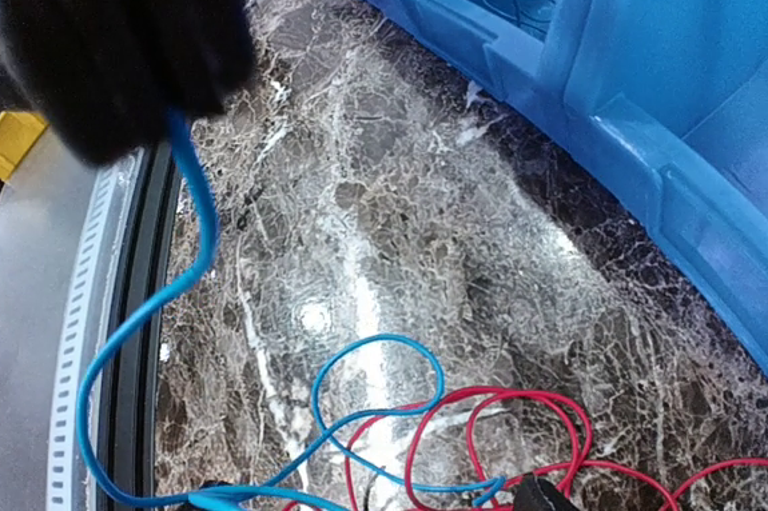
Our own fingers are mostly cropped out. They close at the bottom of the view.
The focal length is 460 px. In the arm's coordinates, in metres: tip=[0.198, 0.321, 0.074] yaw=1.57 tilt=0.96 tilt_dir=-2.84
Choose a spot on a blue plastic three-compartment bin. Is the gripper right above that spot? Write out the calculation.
Blue plastic three-compartment bin: pixel (663, 66)
Where the gripper would land: (449, 496)
Error right in the picture: about 0.097 m
Error up in the picture: about 0.114 m
Picture right, in the arm's axes = (cos(yaw), sin(yaw)) = (cos(1.57), sin(1.57)) = (0.001, 1.000)
Picture up, in the arm's axes = (-sin(yaw), cos(yaw)) = (-1.000, 0.001)
Move = error right * picture right + error up * picture up = 0.097 * (0.001, 1.000) + 0.114 * (-1.000, 0.001) = (-0.114, 0.097) m
Target = tip + move = (0.198, 0.321) + (-0.114, 0.097) = (0.084, 0.418) m
Distance to move = sqrt((-0.114)^2 + 0.097^2) = 0.150 m
Lined up (within 0.02 m)? 0.150 >= 0.02, so no
